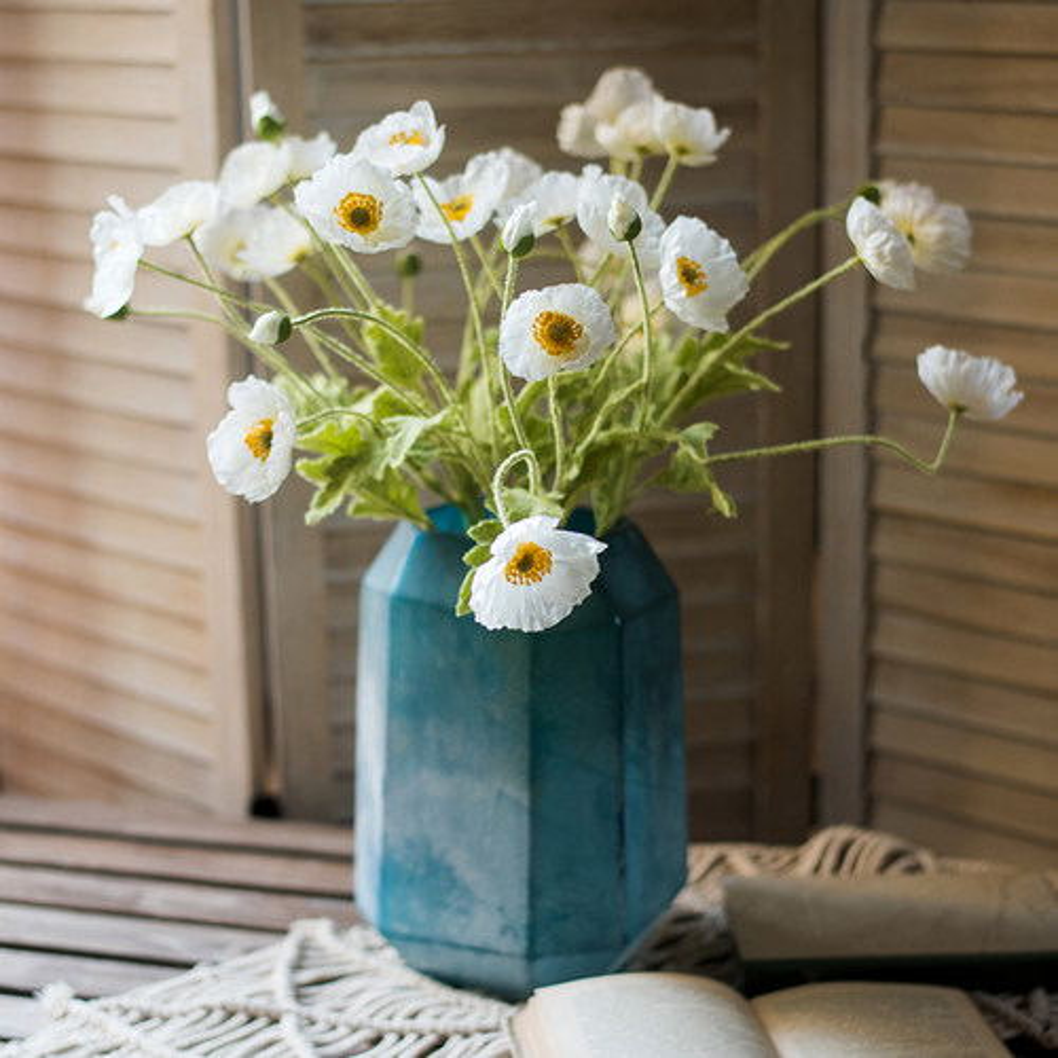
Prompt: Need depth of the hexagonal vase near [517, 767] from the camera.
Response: 1.51 metres

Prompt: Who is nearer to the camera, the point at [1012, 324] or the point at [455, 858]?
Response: the point at [455, 858]

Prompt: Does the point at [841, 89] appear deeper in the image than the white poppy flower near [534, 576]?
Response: yes

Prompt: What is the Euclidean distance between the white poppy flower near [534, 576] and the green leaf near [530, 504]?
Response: 0.09 metres

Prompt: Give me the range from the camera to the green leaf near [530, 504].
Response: 1.43 metres

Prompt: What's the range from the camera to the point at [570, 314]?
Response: 1.39 metres

